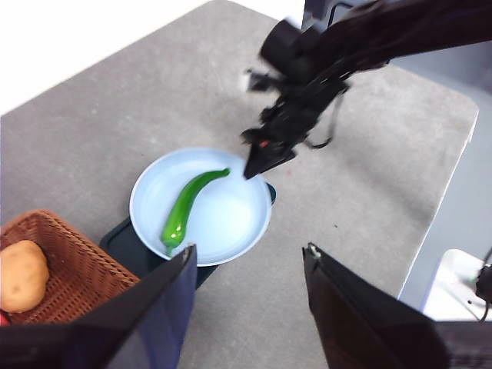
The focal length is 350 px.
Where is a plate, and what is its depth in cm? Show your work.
Position in the image: (229, 215)
Edge pixels: (132, 192), (269, 219)
Span in the image = √((269 − 132)² + (219 − 192)²) = 140 px
True span ≈ 21.1 cm
Distance from the camera = focal length × true span ÷ span in the image = 350 × 21.1 ÷ 140 = 52.8 cm
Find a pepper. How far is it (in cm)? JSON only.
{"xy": [174, 227], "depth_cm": 49.9}
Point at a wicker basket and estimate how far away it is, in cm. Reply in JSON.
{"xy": [86, 277], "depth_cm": 48.1}
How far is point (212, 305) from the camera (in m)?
0.489
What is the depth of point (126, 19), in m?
0.832
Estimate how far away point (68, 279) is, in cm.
48.7
